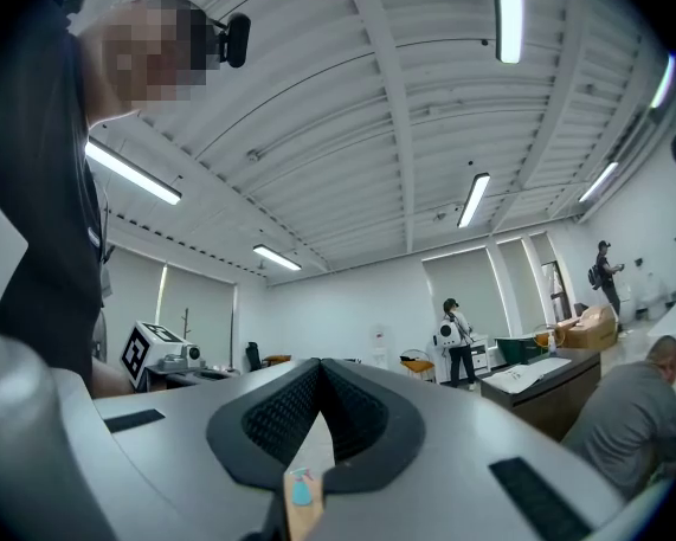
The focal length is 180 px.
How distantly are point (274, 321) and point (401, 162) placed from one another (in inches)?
170.69

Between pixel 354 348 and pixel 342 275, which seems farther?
pixel 342 275

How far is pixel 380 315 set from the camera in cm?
365.4

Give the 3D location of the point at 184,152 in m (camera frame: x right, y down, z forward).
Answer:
(-1.457, -1.154, 1.171)

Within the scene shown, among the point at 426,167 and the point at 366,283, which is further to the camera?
the point at 366,283

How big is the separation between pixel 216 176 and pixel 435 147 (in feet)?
7.82

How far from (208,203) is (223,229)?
2.072 feet

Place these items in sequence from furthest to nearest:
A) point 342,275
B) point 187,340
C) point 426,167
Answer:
point 342,275 > point 187,340 > point 426,167

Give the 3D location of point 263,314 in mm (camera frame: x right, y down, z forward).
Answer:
(-1941, 1154, 4356)

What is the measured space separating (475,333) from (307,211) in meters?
3.55

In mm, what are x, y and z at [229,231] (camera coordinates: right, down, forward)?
(-1753, -639, 2552)

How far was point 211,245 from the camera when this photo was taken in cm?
283.6

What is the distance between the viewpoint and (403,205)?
2.49 m

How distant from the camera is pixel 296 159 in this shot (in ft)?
5.25

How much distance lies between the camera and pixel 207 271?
315.0cm

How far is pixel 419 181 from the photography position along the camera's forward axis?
2069mm

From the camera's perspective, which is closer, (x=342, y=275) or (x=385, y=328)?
(x=385, y=328)

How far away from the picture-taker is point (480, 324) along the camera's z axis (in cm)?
302.2

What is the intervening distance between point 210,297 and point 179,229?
1614mm

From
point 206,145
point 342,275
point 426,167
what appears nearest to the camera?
point 206,145

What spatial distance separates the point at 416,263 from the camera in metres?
3.78

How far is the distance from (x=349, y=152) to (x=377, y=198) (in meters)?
0.84

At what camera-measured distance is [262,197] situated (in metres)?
2.02
